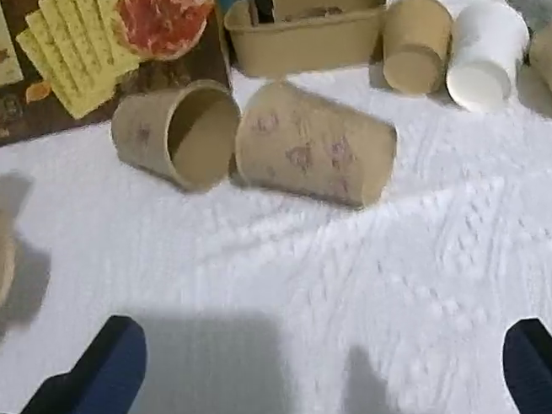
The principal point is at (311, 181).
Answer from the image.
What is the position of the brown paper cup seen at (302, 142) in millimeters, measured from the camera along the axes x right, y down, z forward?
(-11, -22, 306)
